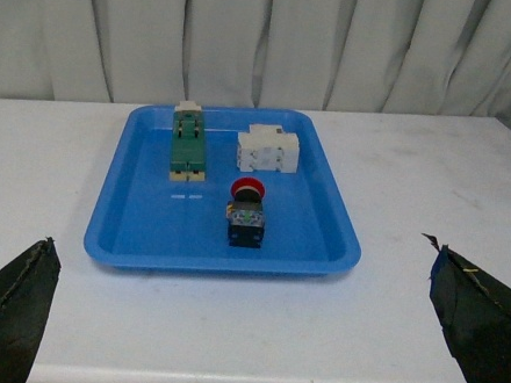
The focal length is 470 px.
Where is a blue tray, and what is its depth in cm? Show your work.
Pixel: (155, 222)
Edges: (104, 186), (340, 194)
Apparent size = √((340 − 104)² + (194 − 186)²) = 236 px
Actual size ≈ 25.7 cm
Distance from the camera = focal length × actual size ÷ apparent size = 470 × 25.7 ÷ 236 = 51.2 cm
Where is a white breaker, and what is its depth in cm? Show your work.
Pixel: (268, 146)
Edges: (238, 147), (299, 149)
Apparent size = √((299 − 238)² + (149 − 147)²) = 61 px
Actual size ≈ 7.5 cm
Distance from the camera = focal length × actual size ÷ apparent size = 470 × 7.5 ÷ 61 = 57.8 cm
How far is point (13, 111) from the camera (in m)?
0.73
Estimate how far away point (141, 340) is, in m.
0.38
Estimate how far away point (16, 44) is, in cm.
70.2
